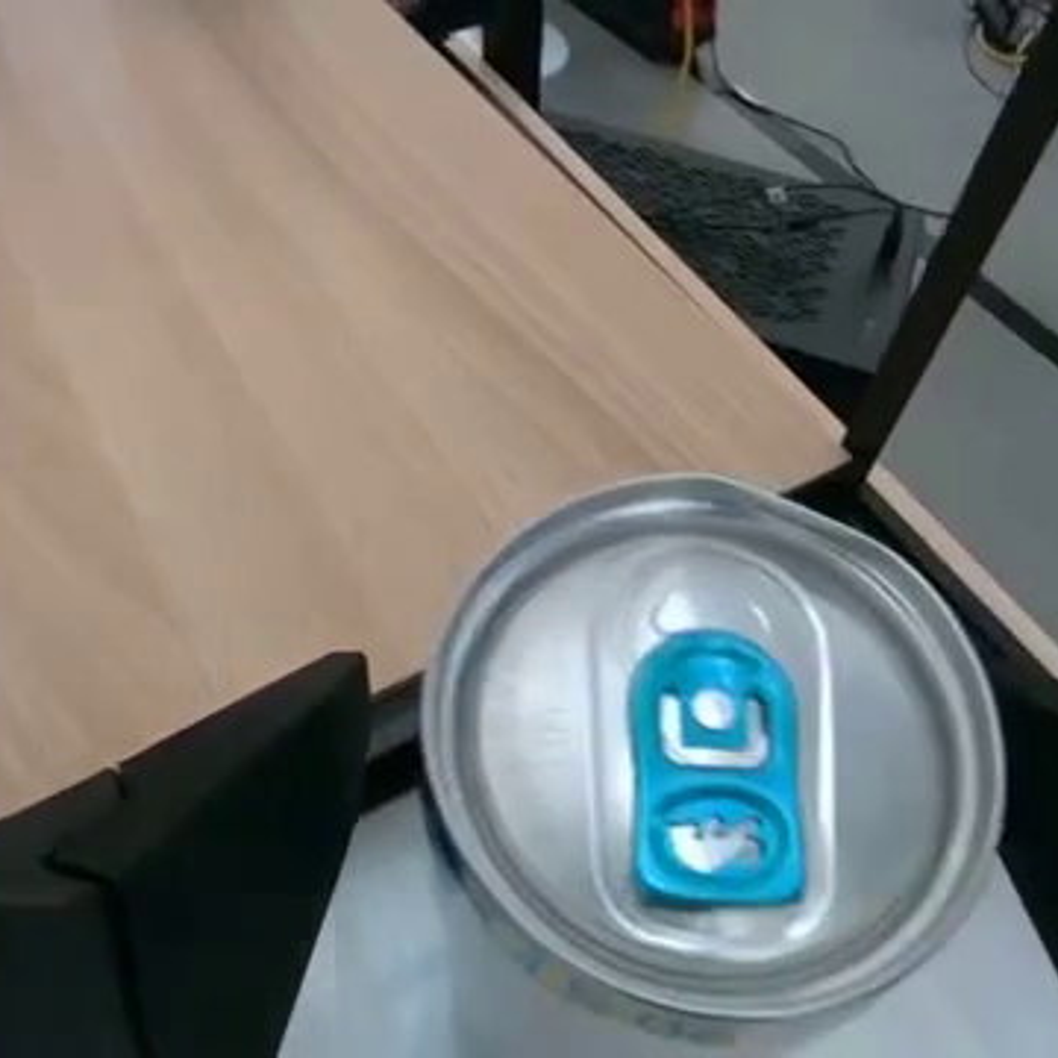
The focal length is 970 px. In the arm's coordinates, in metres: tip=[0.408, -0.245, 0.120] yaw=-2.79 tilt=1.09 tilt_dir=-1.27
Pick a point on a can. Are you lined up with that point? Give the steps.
Can: at (709, 736)
Spot straight below the gripper: (680, 694)
Error right in the image ≈ 0.000 m
Error up in the image ≈ -0.014 m
Image right, in the arm's axes = (cos(yaw), sin(yaw)) = (cos(-2.79), sin(-2.79)) = (-0.939, -0.344)
Image up, in the arm's axes = (-sin(yaw), cos(yaw)) = (0.344, -0.939)
Move = error right × image right + error up × image up = 0.000 × (-0.939, -0.344) + (-0.014) × (0.344, -0.939) = (-0.005, 0.013) m
New position = tip + move = (0.408, -0.245) + (-0.005, 0.013) = (0.403, -0.232) m
Distance to move = √((-0.005)² + 0.013²) = 0.014 m
Lined up (within 0.02 m)? 0.014 < 0.02, so yes
